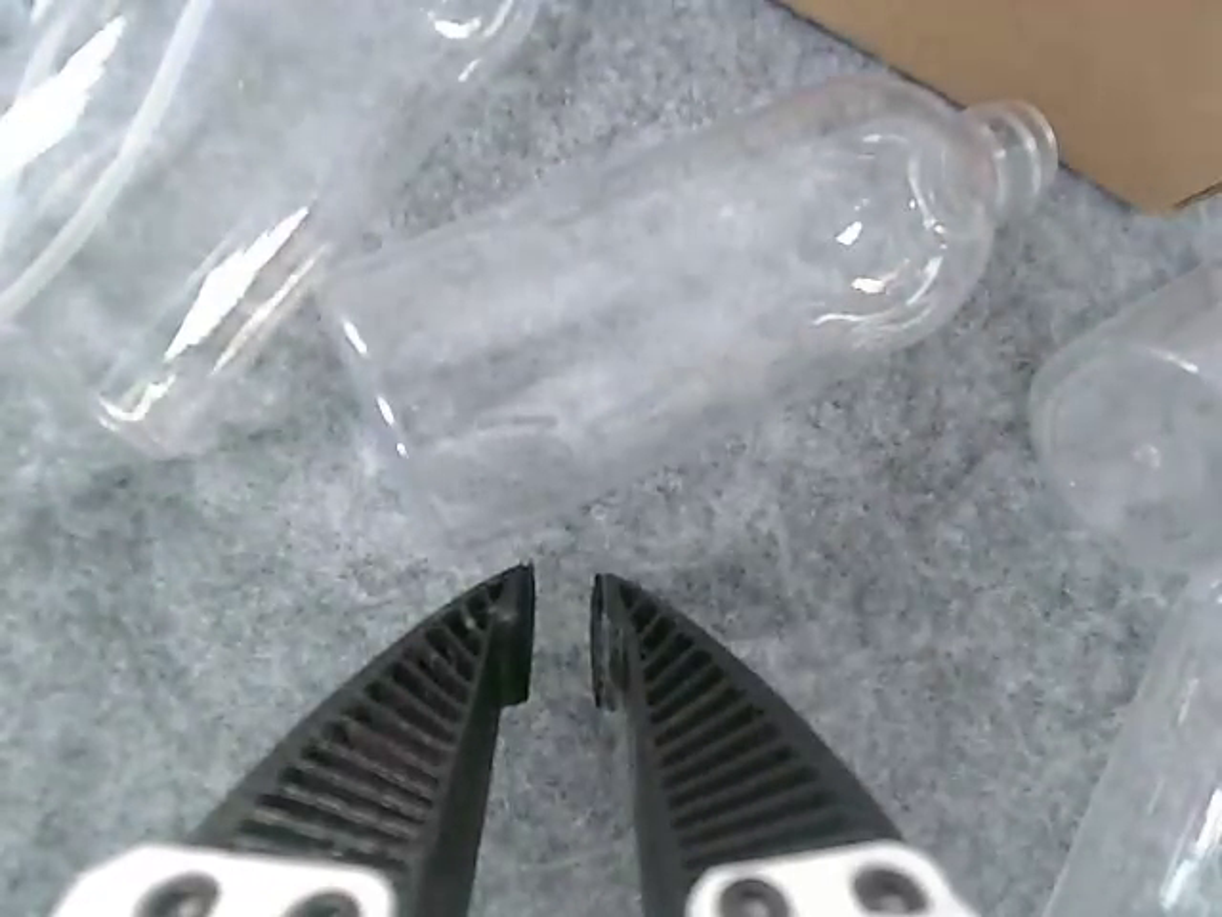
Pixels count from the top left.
1. Which direction, right or left, gets the brown cardboard box at 1121,75 over to the bottle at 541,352?
left
2. For moving the bottle to the brown cardboard box at 1121,75, state the direction in the image: up or down.
up
3. Please say whether the bottle is too wide for gripper fingers that open to 9 cm. (Y/N)
N
